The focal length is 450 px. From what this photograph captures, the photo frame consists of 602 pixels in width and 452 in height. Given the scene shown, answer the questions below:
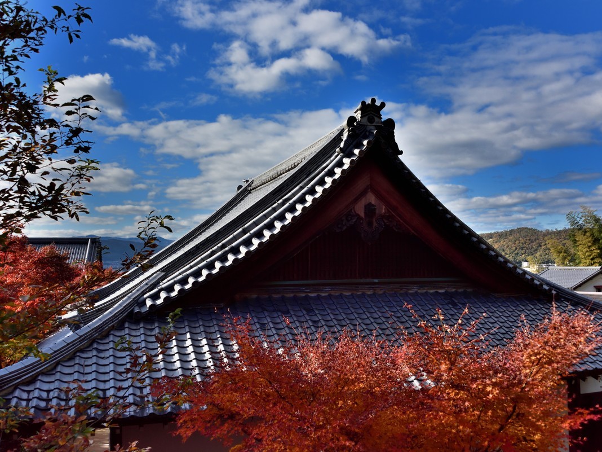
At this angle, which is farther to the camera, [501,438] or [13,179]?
[501,438]

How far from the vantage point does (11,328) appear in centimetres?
303

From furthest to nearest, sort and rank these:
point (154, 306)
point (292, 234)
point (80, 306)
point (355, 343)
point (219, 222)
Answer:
1. point (219, 222)
2. point (292, 234)
3. point (154, 306)
4. point (355, 343)
5. point (80, 306)

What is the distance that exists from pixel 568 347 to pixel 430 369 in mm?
1617

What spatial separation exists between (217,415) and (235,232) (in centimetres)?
311

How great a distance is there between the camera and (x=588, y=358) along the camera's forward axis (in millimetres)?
7511

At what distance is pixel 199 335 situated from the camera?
605 centimetres

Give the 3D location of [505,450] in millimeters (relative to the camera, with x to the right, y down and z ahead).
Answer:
(2161, 2375, 4801)

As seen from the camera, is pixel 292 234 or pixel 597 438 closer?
pixel 292 234

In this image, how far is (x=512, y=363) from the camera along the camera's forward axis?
503 cm

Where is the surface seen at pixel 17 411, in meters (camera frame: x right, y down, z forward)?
(-2.53, 1.65, 3.92)

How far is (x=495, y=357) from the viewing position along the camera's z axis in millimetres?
5189

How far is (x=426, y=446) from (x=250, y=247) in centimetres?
351

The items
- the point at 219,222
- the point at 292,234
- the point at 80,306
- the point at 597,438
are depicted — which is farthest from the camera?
the point at 219,222

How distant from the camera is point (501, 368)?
4879mm

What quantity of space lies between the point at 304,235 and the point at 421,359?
9.83ft

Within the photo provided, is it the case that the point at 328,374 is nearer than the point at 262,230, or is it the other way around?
the point at 328,374

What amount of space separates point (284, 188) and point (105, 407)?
18.5 ft

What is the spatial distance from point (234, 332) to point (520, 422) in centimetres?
331

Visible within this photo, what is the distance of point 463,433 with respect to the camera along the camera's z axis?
4.48m

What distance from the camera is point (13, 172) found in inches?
132

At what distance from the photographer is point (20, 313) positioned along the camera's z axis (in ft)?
10.4

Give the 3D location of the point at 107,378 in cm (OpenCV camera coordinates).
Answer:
(-219, 173, 501)
